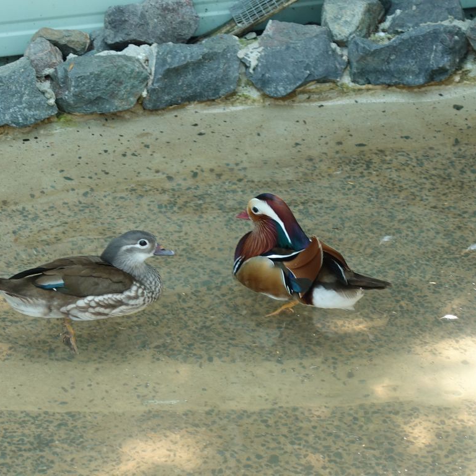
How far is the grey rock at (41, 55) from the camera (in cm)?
502.0
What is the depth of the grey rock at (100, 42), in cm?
525.8
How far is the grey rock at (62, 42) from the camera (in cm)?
517.2
